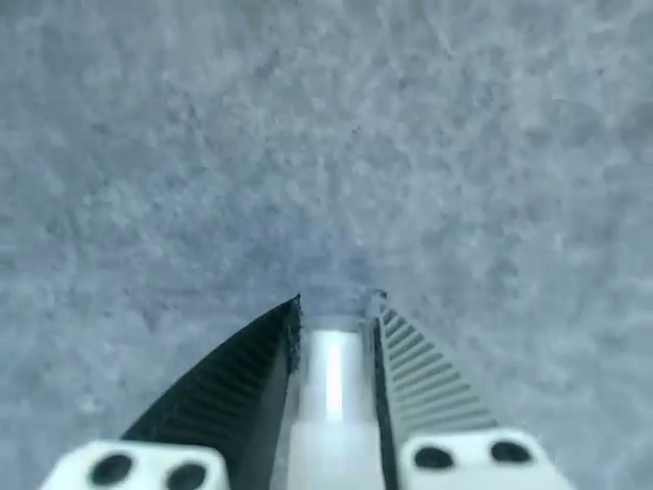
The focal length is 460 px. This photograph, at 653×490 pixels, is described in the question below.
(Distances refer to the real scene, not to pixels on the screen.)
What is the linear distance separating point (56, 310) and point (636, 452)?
0.536ft

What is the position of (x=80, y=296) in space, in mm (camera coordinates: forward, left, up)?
(134, 71, -15)

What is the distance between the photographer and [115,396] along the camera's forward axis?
140 millimetres

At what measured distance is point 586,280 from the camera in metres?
0.109

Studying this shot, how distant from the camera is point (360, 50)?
0.107 meters

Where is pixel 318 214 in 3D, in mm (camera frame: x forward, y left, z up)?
(117, 2, 8)

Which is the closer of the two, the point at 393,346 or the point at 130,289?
the point at 393,346

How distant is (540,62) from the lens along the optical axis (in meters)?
0.101

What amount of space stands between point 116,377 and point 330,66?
108mm

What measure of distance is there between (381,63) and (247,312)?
0.072m

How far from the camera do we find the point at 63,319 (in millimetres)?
137

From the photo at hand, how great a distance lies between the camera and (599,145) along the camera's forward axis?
103mm

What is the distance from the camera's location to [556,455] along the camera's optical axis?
0.120 meters

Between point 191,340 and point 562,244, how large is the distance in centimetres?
10.0

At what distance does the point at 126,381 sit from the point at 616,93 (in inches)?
5.83

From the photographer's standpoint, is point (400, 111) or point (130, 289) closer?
point (400, 111)

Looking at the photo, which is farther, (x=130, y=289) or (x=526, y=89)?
(x=130, y=289)

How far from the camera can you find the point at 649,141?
101mm

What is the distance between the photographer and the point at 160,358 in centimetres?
13.4

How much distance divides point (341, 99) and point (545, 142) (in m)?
0.048

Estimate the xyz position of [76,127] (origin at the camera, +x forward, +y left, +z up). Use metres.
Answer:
(0.123, 0.066, 0.031)
